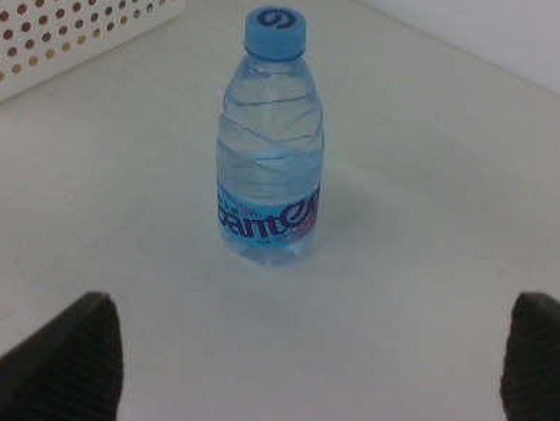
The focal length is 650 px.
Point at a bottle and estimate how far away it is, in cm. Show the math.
Pixel: (272, 124)
Edge pixels: (217, 136), (323, 136)
Size in the image = 323 - 217 = 106 px
True size ≈ 5.9 cm
Depth = focal length · true size / size in the image = 650 · 5.9 / 106 = 36.2 cm
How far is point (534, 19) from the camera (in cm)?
54.9
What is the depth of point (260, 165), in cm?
35.1
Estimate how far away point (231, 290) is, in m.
0.398
